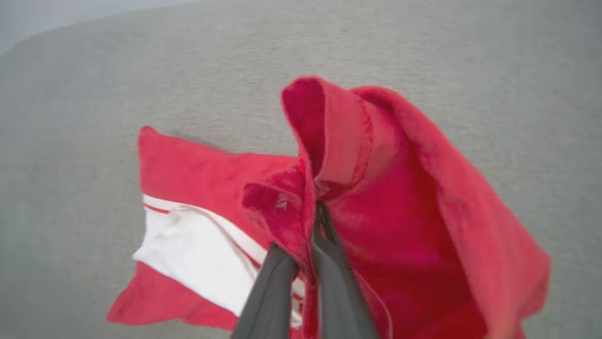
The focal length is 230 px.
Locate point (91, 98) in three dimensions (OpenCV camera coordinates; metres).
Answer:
(-0.268, -0.089, 0.290)

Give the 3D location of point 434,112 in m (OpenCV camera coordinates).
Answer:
(0.116, -0.048, 0.201)

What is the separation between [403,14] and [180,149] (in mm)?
267

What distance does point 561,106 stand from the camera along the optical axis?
0.189 metres

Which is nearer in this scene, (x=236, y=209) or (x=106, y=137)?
(x=236, y=209)

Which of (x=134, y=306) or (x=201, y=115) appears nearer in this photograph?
(x=134, y=306)

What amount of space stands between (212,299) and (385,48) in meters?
0.271

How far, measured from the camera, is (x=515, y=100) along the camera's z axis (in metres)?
0.196

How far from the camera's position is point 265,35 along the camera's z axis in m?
0.270

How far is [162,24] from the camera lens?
323 millimetres

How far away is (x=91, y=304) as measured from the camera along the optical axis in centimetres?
21.4

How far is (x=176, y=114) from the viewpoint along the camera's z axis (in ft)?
0.814

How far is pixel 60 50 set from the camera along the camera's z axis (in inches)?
14.40

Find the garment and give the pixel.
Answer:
(404,212)

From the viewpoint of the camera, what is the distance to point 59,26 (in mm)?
413

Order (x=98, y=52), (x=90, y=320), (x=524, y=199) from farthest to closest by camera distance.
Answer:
(x=98, y=52), (x=90, y=320), (x=524, y=199)

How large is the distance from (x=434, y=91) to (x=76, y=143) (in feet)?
1.290

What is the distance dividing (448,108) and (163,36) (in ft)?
1.160
